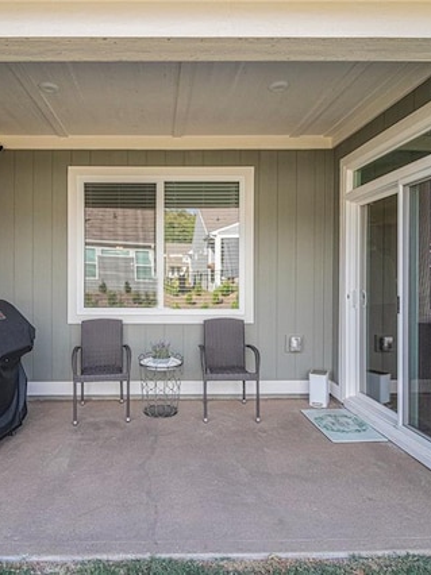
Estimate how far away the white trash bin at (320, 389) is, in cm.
371.5
